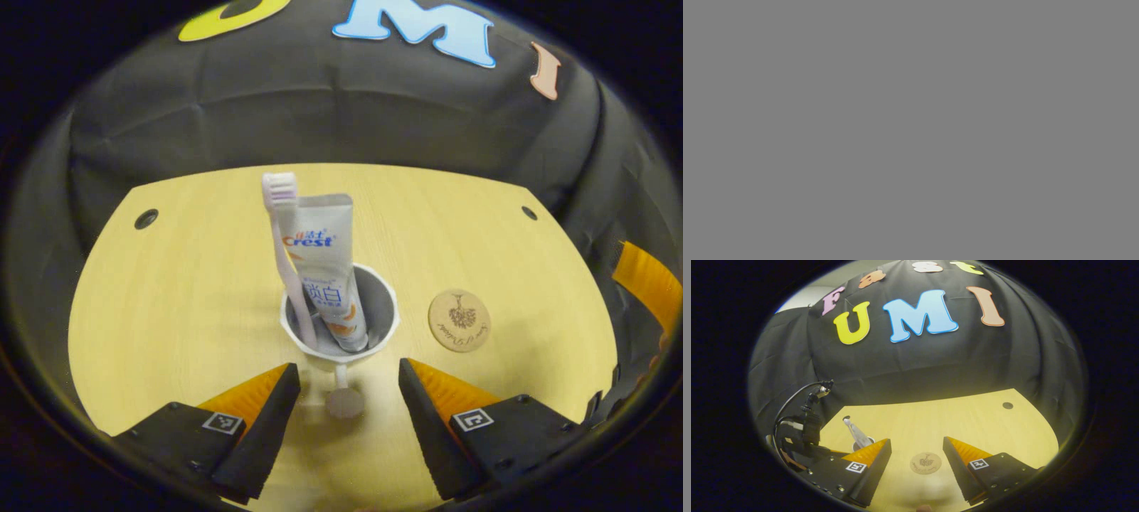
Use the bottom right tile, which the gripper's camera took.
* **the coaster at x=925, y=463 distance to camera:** 9.8 inches
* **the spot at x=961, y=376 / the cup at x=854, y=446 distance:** 22.7 inches
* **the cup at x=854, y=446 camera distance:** 9.5 inches
